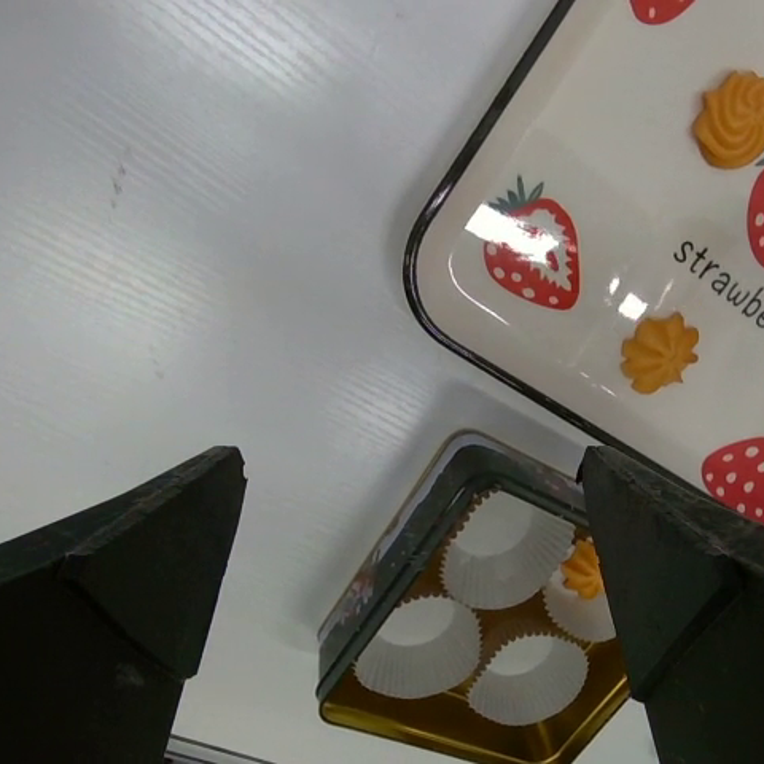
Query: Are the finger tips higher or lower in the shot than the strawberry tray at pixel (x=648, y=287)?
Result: Lower.
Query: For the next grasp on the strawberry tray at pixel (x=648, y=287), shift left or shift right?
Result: Right.
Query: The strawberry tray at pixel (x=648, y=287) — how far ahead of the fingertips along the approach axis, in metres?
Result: 0.160 metres.
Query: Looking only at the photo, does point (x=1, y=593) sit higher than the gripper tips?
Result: No.
